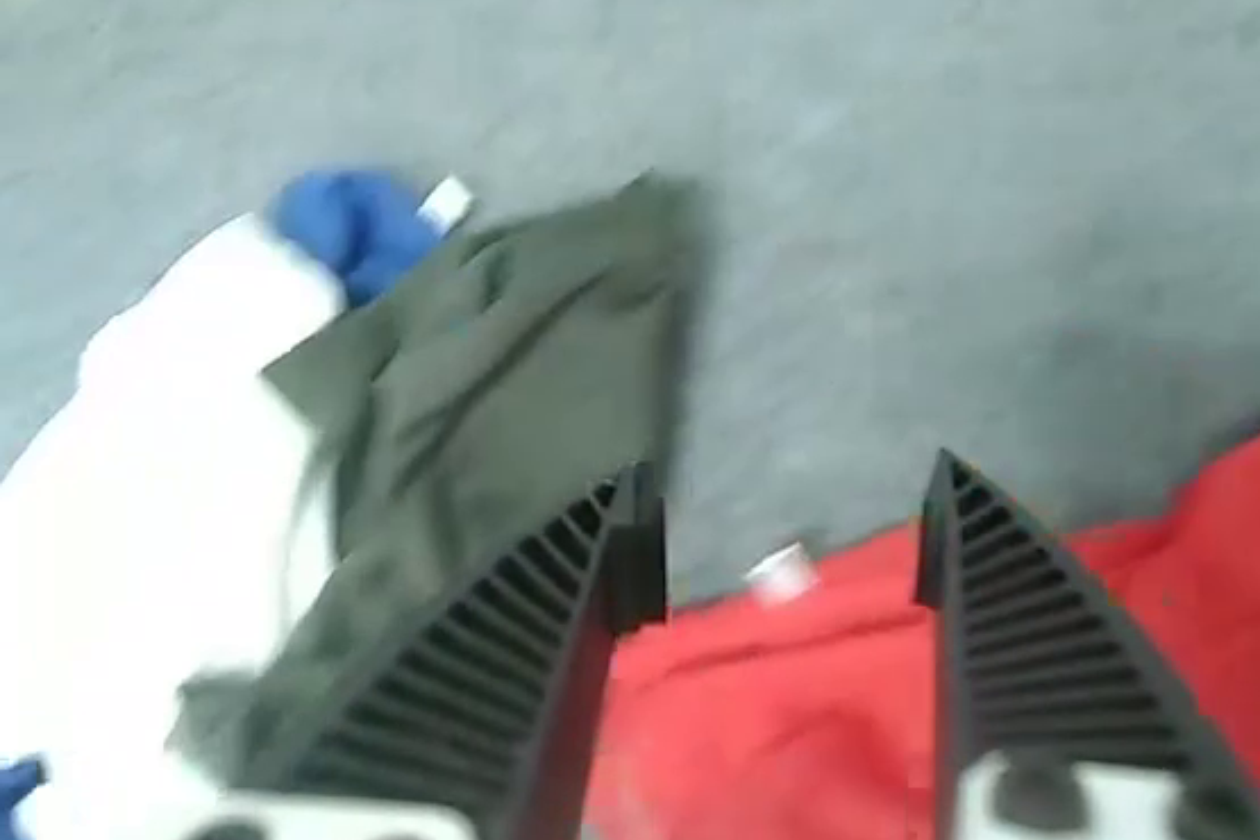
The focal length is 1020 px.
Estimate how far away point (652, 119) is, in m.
0.42
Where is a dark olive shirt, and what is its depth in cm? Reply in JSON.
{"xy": [491, 384], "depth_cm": 34.1}
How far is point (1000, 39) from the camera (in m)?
0.41
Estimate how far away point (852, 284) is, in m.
0.38
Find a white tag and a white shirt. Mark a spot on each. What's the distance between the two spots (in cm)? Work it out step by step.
White tag: at (779, 573), depth ≈ 33.8 cm
White shirt: at (162, 452), depth ≈ 34.8 cm
Offset in the image plane ≈ 21.2 cm
Depth offset = 34.8 - 33.8 = 1.0 cm
Straight-line distance = √(offset in the image plane² + depth offset²) = √(21.2² + 1.0²) = 21.2 cm
